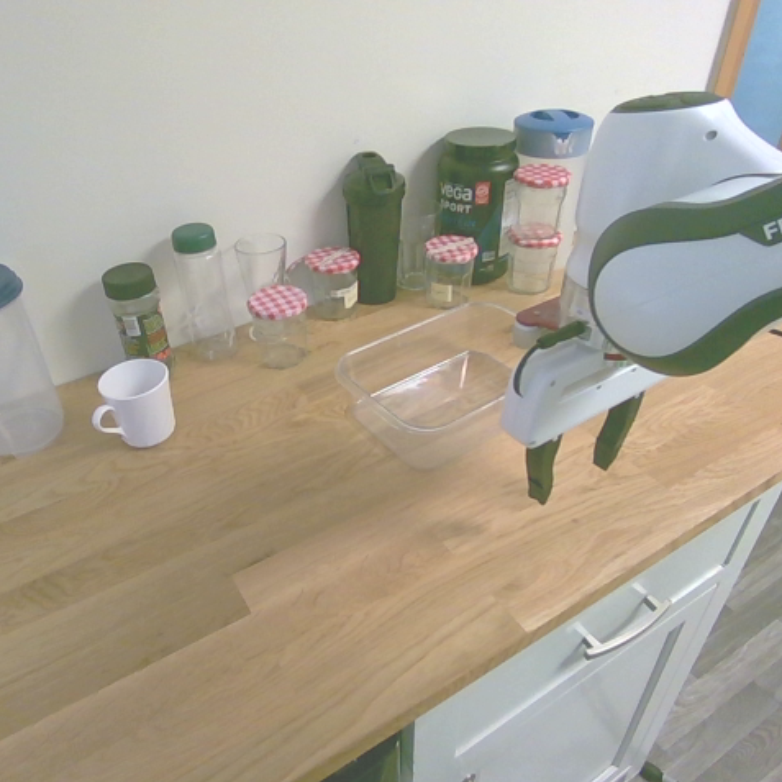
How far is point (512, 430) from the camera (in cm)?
52.6
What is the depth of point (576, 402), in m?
0.53
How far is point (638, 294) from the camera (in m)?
0.35
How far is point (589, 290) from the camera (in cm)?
48.5
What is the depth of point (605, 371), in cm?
53.1
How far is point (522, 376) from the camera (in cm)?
49.4
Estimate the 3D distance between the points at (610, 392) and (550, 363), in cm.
9.2
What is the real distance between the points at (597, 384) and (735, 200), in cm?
23.1
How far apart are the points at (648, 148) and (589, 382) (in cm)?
18.7
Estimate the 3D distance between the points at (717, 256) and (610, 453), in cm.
34.1
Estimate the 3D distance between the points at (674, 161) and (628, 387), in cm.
21.0
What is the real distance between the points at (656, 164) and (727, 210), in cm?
11.4
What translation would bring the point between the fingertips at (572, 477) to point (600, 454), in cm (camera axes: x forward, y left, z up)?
1.3, -3.3, 2.1
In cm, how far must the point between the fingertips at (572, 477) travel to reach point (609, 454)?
4.3
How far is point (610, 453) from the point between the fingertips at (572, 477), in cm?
4.5
